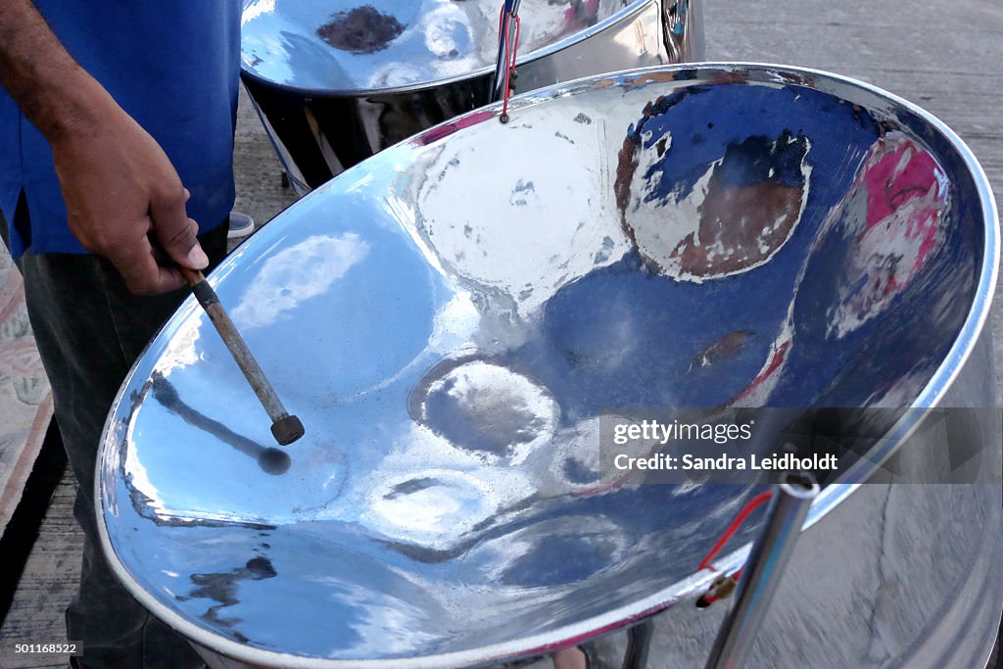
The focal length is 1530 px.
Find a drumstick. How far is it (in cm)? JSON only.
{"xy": [244, 359], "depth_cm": 105.7}
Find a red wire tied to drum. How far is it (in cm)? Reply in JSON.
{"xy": [507, 60], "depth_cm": 123.8}
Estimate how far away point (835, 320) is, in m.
1.06
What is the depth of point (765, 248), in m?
1.15
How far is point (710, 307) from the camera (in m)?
1.15
